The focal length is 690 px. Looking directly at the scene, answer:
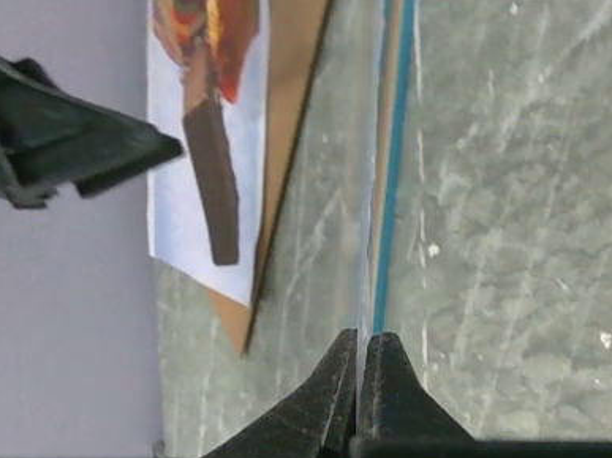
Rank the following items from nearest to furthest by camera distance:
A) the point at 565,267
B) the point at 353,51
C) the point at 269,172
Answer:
the point at 565,267
the point at 353,51
the point at 269,172

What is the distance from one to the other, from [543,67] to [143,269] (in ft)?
2.019

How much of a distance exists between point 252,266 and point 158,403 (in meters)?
0.361

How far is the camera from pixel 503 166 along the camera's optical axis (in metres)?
0.300

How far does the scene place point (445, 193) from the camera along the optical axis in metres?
0.336

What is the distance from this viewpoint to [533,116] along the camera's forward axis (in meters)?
0.282

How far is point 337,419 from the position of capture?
93mm

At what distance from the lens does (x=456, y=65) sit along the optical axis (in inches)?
12.84

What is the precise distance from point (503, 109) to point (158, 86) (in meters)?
0.503

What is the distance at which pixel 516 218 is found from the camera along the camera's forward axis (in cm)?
29.4

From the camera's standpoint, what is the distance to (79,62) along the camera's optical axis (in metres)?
0.785

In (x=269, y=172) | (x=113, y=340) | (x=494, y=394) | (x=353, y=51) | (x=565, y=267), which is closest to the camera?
(x=565, y=267)

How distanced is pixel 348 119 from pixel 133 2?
0.487 metres

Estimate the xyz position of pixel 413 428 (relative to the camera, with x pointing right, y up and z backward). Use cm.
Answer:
(1.4, -2.6, -8.7)

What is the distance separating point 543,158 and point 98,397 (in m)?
0.649

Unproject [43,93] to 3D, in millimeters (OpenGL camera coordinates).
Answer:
(-142, 74, -402)

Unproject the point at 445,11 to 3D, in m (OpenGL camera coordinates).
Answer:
(0.068, 0.105, -0.332)

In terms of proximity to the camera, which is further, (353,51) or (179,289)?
(179,289)

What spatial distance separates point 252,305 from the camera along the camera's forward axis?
1.789ft

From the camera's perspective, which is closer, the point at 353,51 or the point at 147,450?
the point at 353,51

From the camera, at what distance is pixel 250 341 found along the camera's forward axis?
0.564 metres

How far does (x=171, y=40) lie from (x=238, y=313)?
0.937ft

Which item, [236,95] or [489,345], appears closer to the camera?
[489,345]
